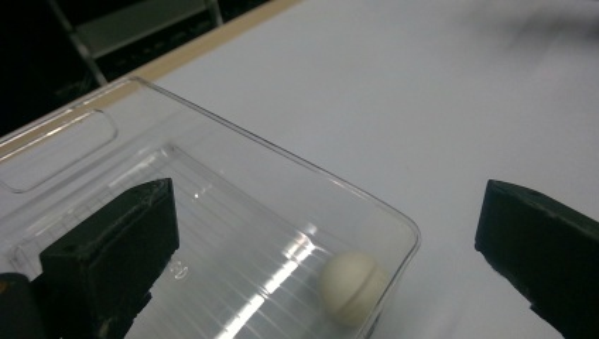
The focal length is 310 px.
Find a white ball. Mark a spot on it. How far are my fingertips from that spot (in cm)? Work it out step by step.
Where the fingertips would meet: at (325, 190), depth ≈ 11.4 cm
White ball: at (355, 278), depth ≈ 16.3 cm
Ahead = object depth - fingertip depth = 16.3 - 11.4 = 4.9 cm
Right of the fingertips ≈ 2.0 cm
Down from the fingertips ≈ 5.1 cm
Straight-line distance = √(ahead² + right² + down²) = √(4.9² + 2.0² + 5.1²) = 7.3 cm
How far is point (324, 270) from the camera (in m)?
0.18
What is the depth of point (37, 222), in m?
0.26
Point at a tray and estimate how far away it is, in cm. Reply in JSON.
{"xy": [271, 215], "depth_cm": 24.8}
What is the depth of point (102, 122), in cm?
35.4
